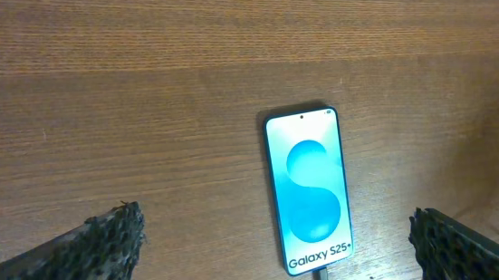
the phone at (301, 133) sideways correction = right: 18mm
tool tip to the phone at (301, 133) along axis = 177mm
